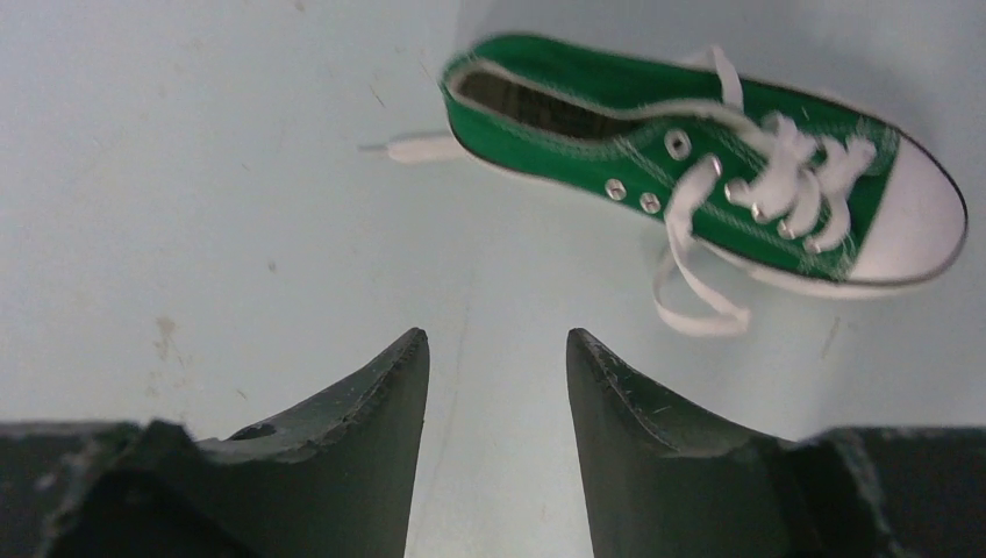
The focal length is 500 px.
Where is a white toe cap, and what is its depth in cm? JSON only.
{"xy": [915, 237], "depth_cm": 23.0}
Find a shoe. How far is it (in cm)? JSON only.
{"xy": [781, 179], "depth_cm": 20.4}
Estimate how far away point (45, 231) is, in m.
0.270
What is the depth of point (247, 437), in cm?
7.9
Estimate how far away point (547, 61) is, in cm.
21.1
